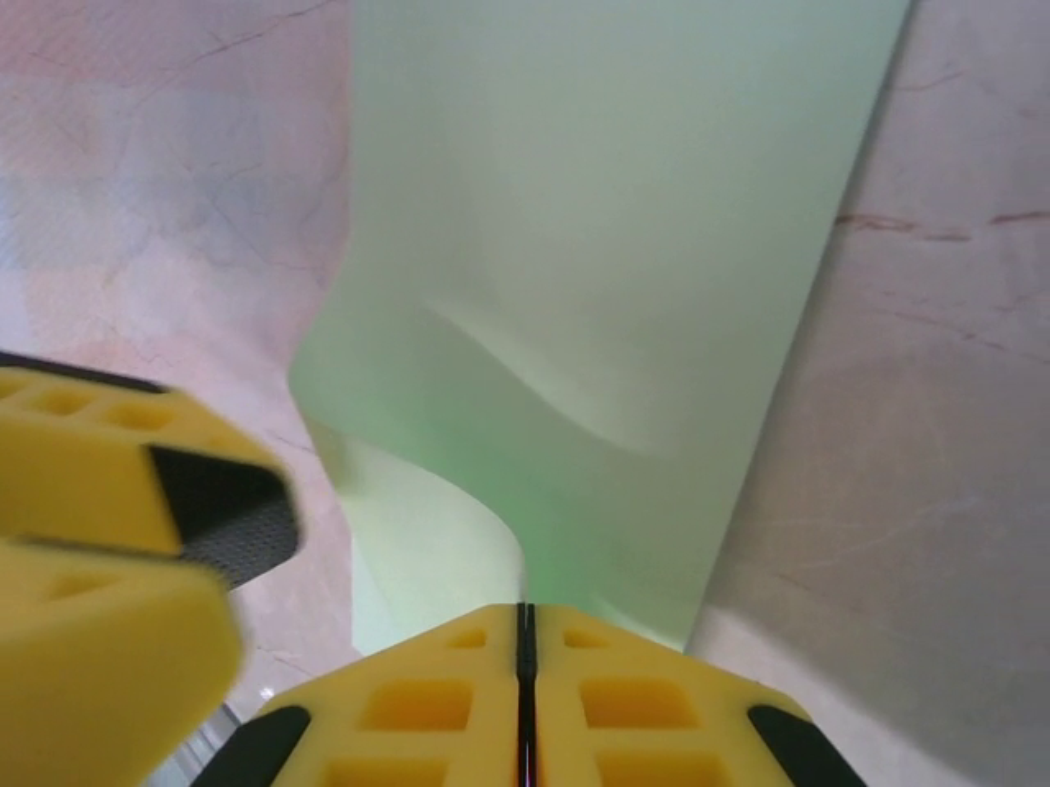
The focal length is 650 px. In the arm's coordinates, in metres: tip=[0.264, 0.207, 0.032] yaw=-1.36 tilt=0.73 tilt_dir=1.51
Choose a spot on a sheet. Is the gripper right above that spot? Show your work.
Sheet: pixel (607, 215)
Spot straight below the gripper: (615, 572)
Gap right in the picture ≈ -0.003 m
Gap up in the picture ≈ 0.058 m
Picture right, in the arm's axes = (cos(yaw), sin(yaw)) = (cos(-1.36), sin(-1.36)) = (0.209, -0.978)
Picture up, in the arm's axes = (-sin(yaw), cos(yaw)) = (0.978, 0.209)
Move = gap right · picture right + gap up · picture up = -0.003 · (0.209, -0.978) + 0.058 · (0.978, 0.209) = (0.056, 0.015) m
Target = tip + move = (0.264, 0.207) + (0.056, 0.015) = (0.320, 0.222) m
Distance to move = √(0.056² + 0.015²) = 0.058 m
Lined up (within 0.02 m)? 0.058 ≥ 0.02, so no
